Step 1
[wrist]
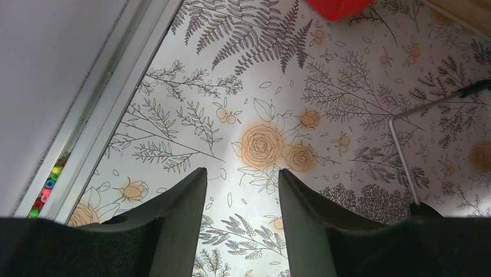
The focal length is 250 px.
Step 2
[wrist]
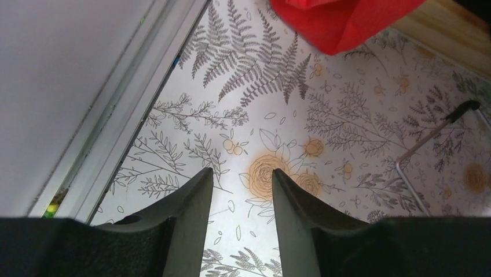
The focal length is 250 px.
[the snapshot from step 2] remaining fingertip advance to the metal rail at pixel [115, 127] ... 54 mm
